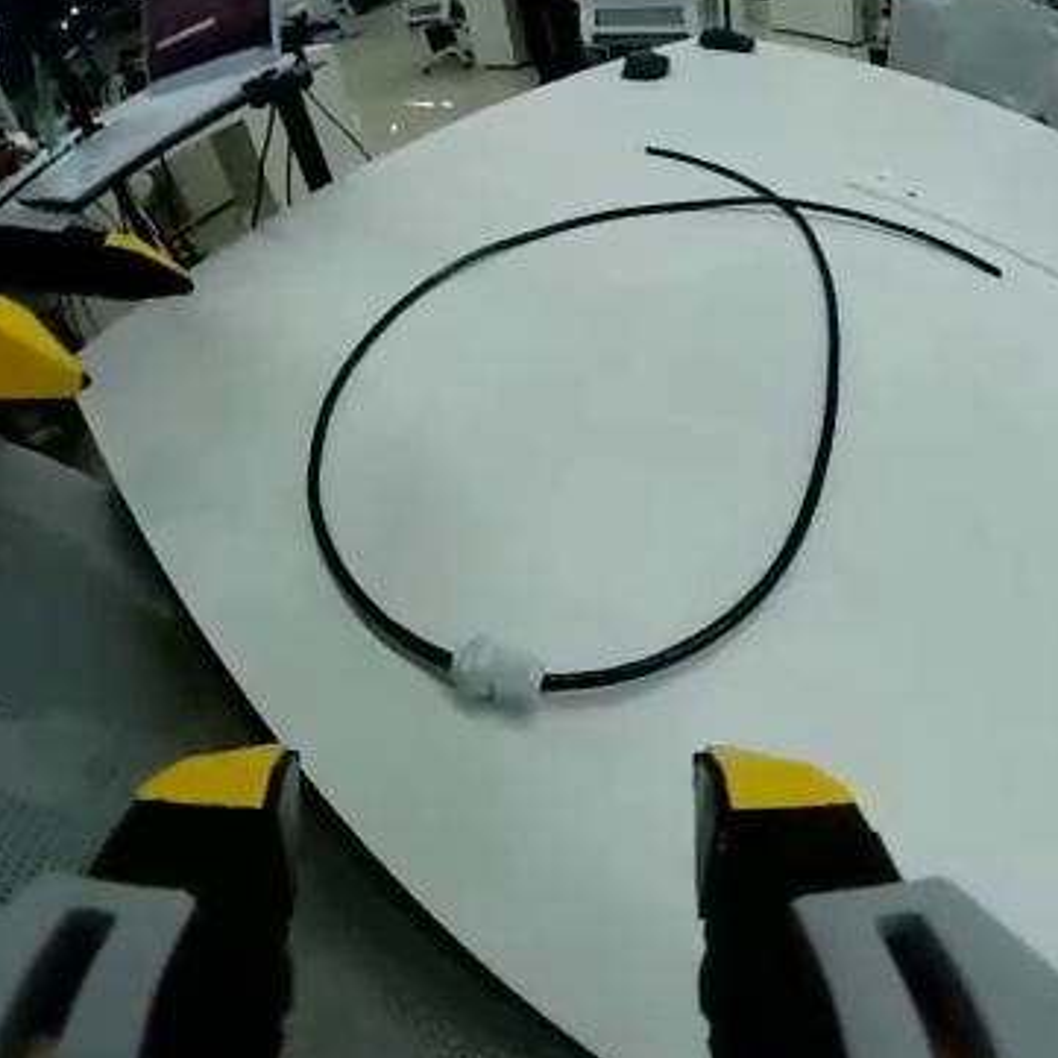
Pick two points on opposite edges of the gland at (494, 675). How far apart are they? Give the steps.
True size: about 3.3 cm
Opposite edges: (451, 660), (540, 692)
Size in pixels = sqrt((540 - 451)^2 + (692 - 660)^2) = 95 px
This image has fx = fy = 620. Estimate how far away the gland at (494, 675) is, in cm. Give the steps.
Distance = focal length * true size / size in pixels = 620 * 3.3 / 95 = 21.5 cm
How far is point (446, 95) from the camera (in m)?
3.136
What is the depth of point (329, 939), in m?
0.165
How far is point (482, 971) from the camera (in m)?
0.156
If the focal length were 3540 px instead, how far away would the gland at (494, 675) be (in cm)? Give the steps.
Distance = focal length * true size / size in pixels = 3540 * 3.3 / 95 = 123.0 cm
